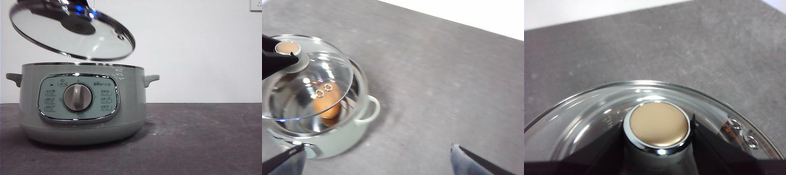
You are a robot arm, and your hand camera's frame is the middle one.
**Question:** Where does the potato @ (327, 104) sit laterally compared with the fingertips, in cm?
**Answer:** Left 11.8 cm.

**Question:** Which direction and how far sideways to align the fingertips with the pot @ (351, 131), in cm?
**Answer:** Left 5.8 cm.

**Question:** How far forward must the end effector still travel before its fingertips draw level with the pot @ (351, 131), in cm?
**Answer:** 30.0 cm.

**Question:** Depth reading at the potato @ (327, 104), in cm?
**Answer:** 50.4 cm.

